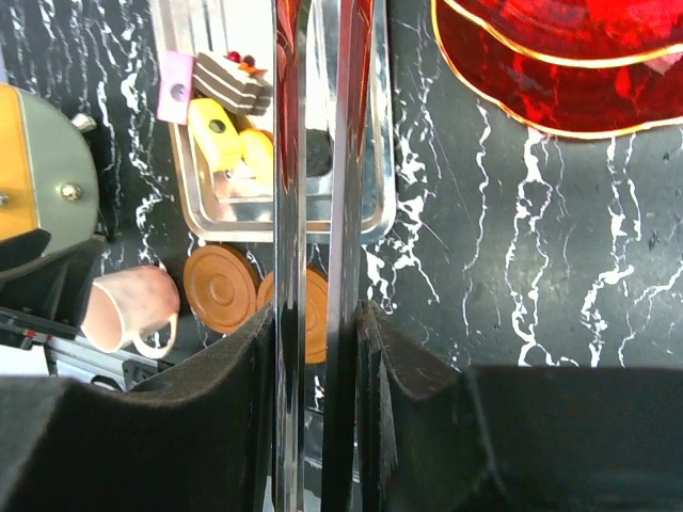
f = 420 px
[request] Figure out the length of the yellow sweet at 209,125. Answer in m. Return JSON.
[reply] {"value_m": 0.07}
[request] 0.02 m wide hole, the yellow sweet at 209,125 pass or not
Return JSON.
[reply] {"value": false}
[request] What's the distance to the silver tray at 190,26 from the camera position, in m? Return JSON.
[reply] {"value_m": 0.43}
